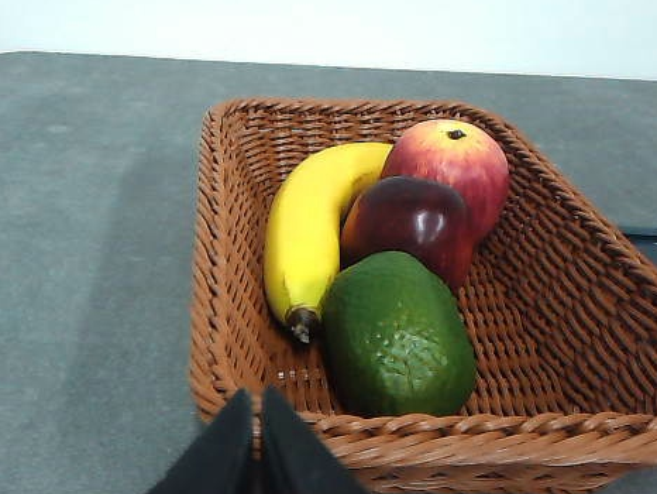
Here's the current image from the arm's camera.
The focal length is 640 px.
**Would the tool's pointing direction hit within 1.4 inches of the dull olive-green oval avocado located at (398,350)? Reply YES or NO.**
NO

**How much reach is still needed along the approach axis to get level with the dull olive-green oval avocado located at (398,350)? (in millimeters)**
106

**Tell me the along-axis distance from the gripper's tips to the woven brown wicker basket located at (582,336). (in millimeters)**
151

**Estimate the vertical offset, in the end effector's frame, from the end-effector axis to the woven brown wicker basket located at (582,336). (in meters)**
down: 0.06

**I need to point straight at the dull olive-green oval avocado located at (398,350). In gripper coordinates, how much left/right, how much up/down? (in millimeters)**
right: 51 / down: 47

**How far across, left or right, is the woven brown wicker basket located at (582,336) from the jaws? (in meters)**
right: 0.14

